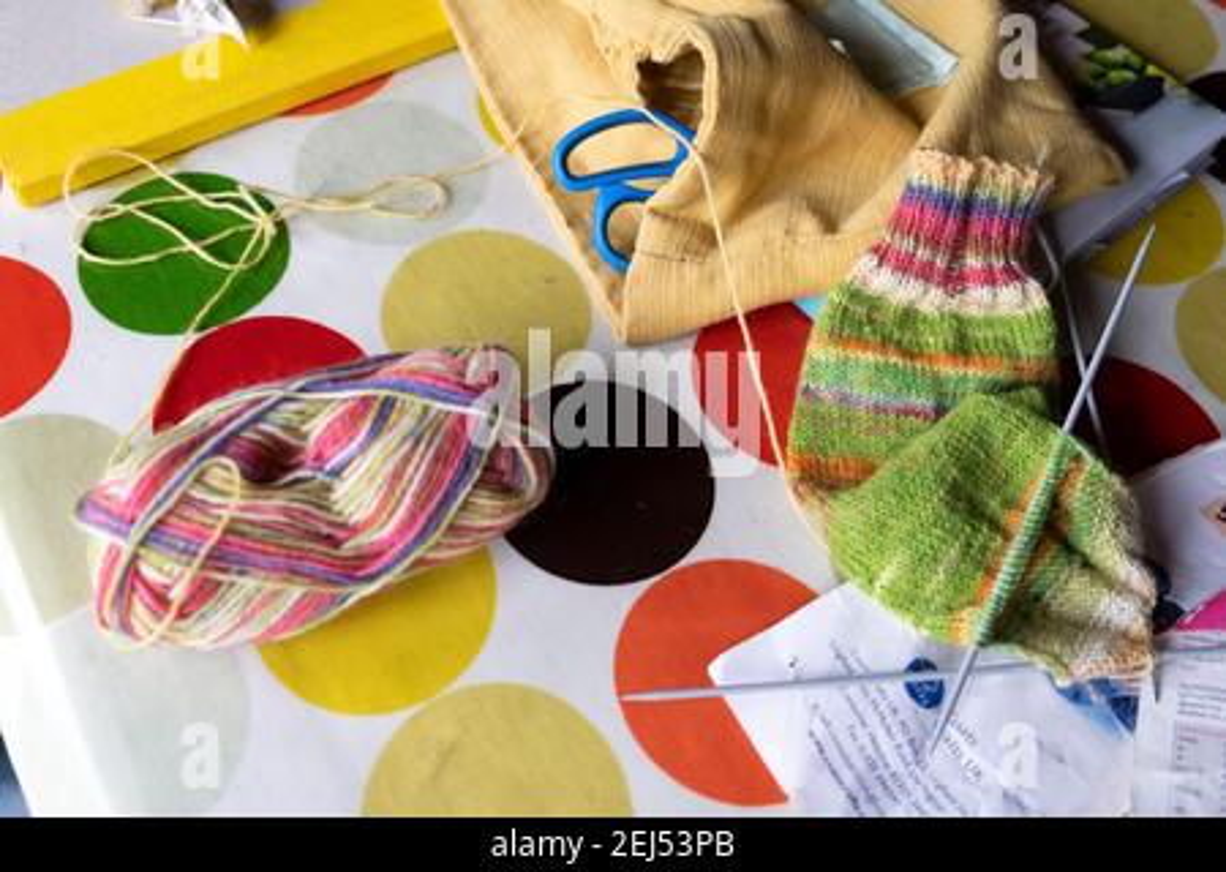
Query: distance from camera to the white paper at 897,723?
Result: Around 24 in
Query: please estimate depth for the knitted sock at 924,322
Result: Around 26 in
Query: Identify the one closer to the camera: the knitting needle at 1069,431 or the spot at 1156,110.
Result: The knitting needle at 1069,431
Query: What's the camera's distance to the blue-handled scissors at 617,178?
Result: Around 27 in
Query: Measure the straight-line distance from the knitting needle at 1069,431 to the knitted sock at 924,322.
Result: Around 3 in
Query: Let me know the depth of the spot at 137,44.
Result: Around 29 in
